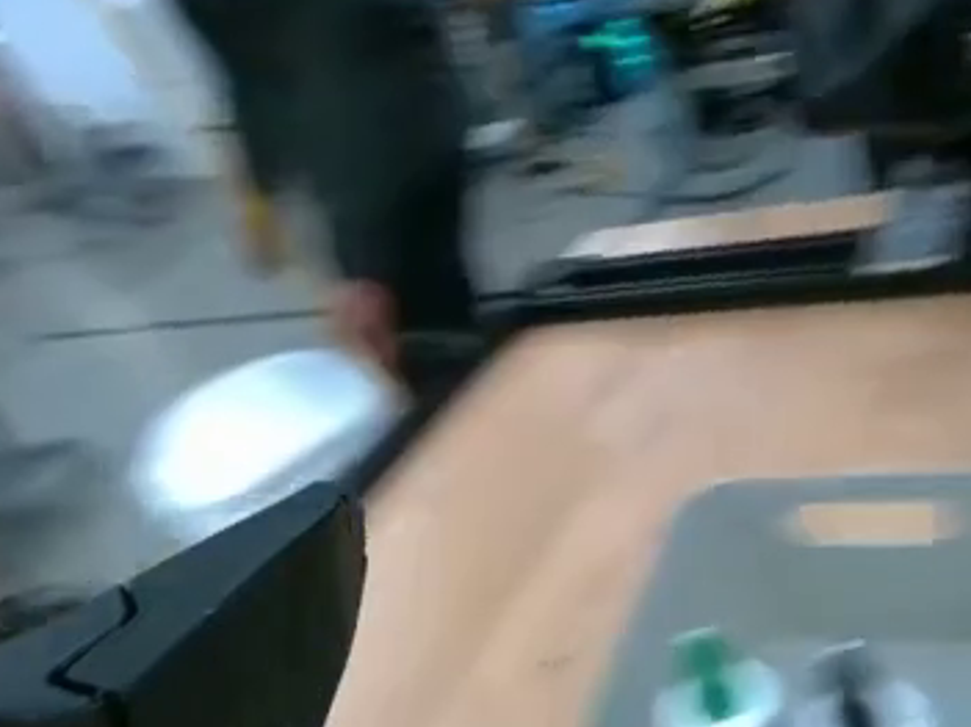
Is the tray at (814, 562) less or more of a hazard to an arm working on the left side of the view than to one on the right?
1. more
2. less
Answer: 2.
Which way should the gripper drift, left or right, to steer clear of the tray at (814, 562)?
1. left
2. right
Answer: 1.
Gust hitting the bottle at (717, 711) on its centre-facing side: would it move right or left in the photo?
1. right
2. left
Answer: 1.
